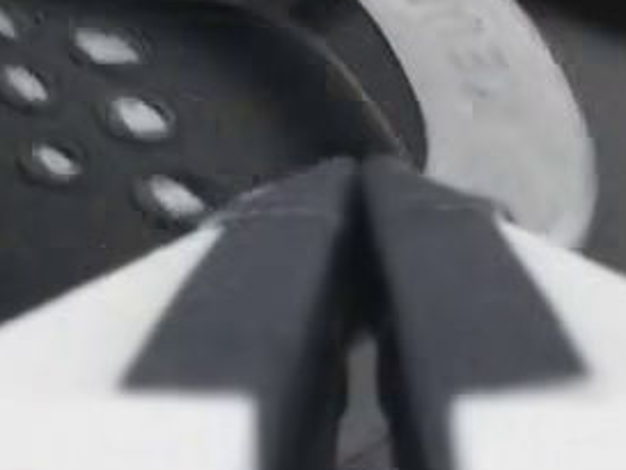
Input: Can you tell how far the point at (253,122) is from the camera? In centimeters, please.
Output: approximately 19.5 cm
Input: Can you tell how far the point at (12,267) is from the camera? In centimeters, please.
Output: approximately 16.6 cm
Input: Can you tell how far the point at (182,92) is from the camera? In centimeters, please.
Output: approximately 19.6 cm
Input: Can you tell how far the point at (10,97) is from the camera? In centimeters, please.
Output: approximately 18.8 cm
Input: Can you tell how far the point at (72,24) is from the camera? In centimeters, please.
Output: approximately 20.3 cm
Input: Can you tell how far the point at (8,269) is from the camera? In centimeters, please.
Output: approximately 16.6 cm
